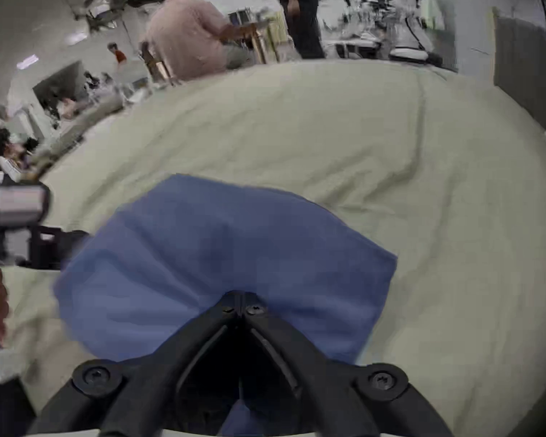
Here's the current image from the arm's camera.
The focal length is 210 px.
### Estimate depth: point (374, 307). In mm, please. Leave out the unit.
116

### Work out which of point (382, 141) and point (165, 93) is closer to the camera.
point (382, 141)

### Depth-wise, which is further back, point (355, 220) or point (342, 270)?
point (355, 220)

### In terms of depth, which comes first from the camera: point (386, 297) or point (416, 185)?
point (386, 297)

